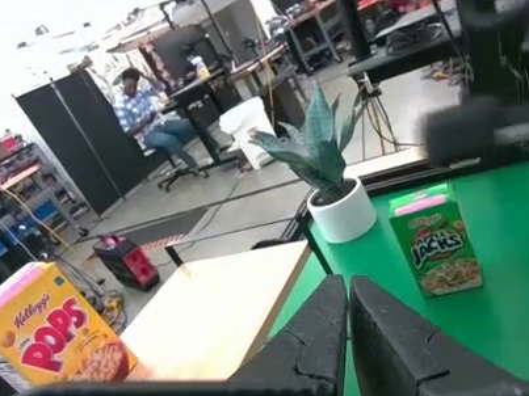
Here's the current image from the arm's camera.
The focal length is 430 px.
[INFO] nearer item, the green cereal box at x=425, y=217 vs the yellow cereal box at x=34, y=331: the yellow cereal box
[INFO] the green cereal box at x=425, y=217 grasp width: 2.8 inches
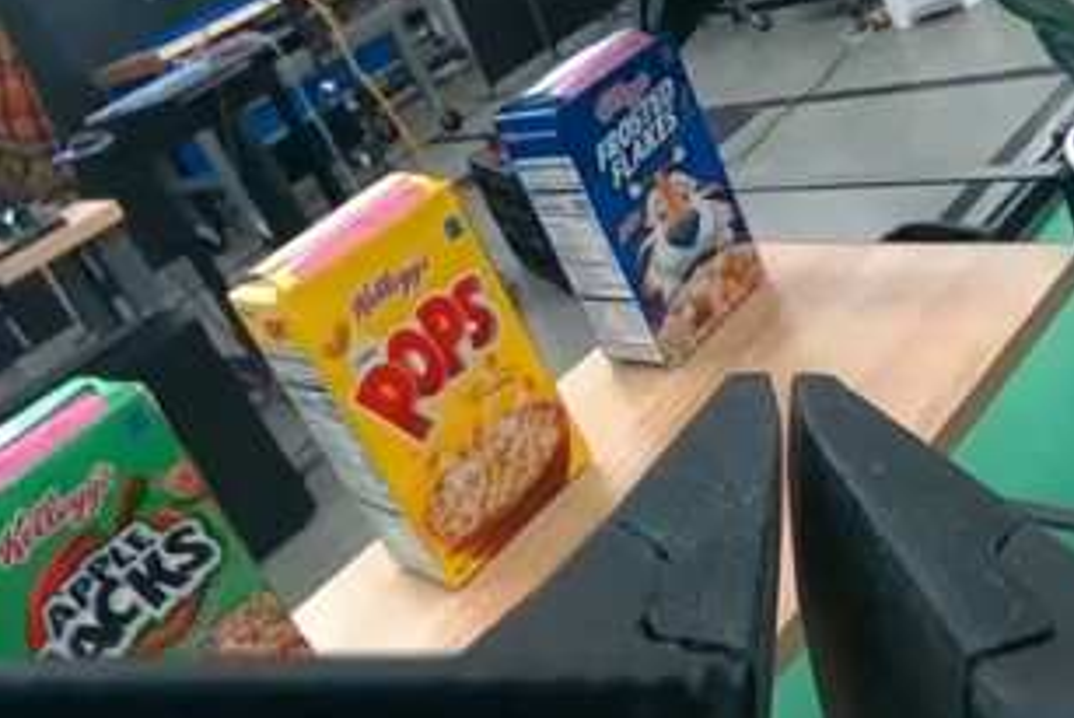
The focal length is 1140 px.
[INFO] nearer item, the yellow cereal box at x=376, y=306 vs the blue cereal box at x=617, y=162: the yellow cereal box
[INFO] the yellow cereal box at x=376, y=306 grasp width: 3.0 inches
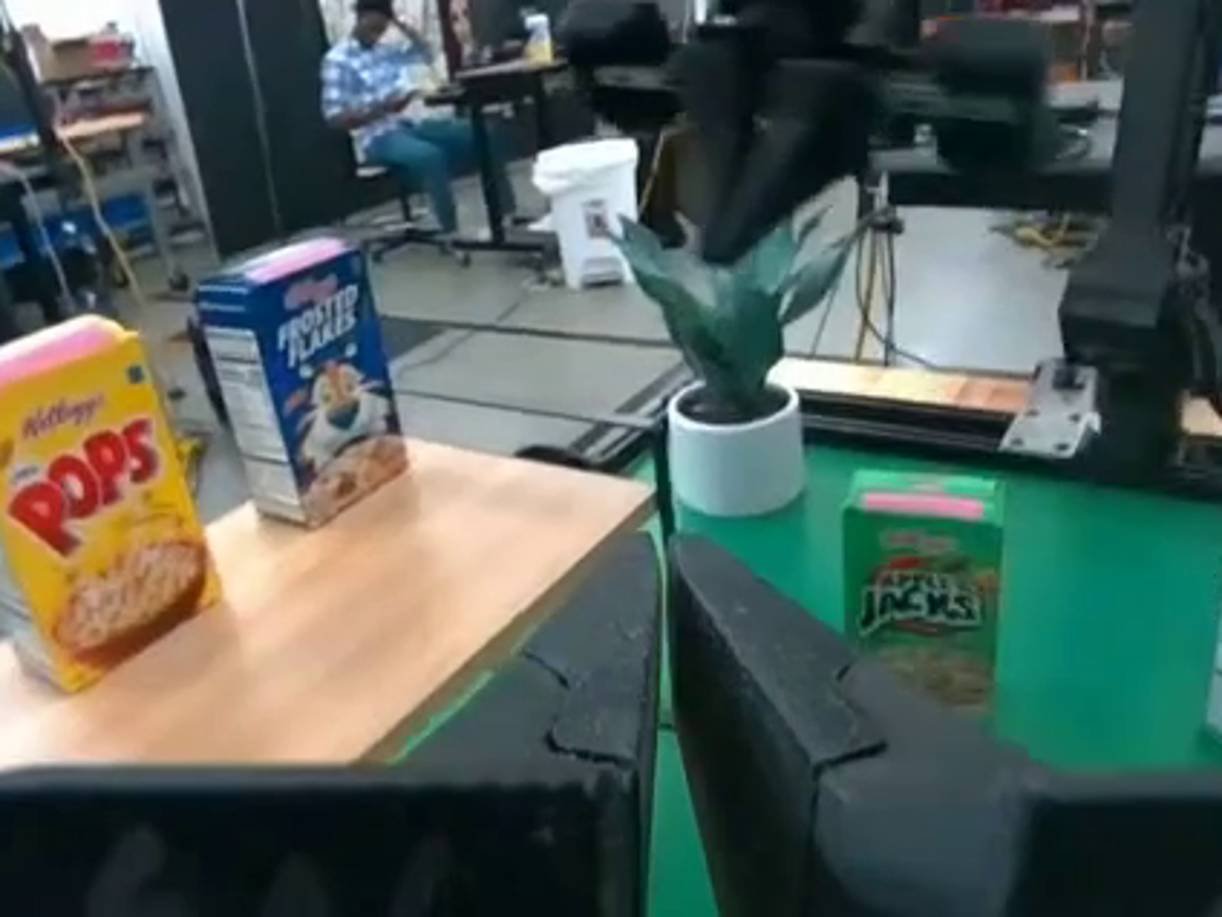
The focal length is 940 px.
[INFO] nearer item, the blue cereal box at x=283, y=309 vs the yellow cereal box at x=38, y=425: the yellow cereal box
